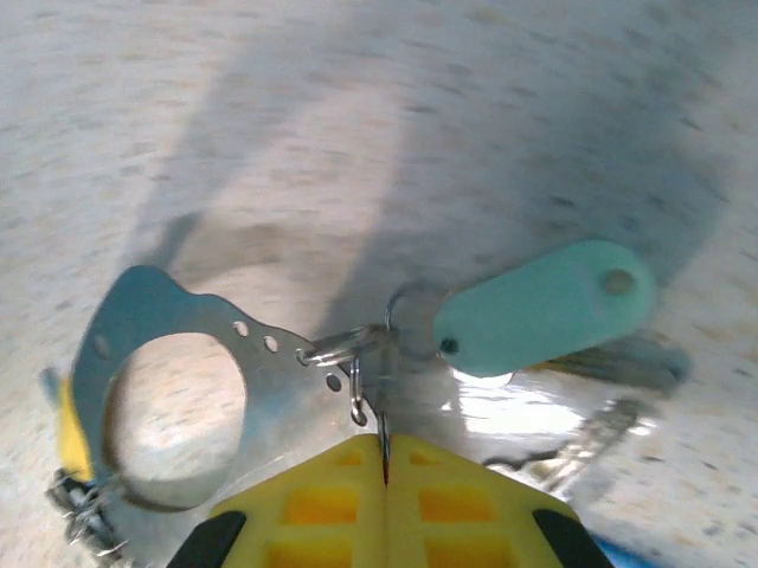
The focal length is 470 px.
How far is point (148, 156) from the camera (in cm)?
14.1
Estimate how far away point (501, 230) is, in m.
0.104
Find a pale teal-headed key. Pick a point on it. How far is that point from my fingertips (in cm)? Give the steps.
Where the fingertips would meet: pixel (387, 460), depth ≈ 9.3 cm
Pale teal-headed key: pixel (544, 310), depth ≈ 10.0 cm
Ahead = object depth − fingertip depth = 10.0 − 9.3 = 0.7 cm
Right of the fingertips ≈ 3.4 cm
Down from the fingertips ≈ -3.0 cm
Total distance = √(ahead² + right² + down²) = √(0.7² + 3.4² + (-3.0)²) = 4.6 cm
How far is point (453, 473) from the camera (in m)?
0.074
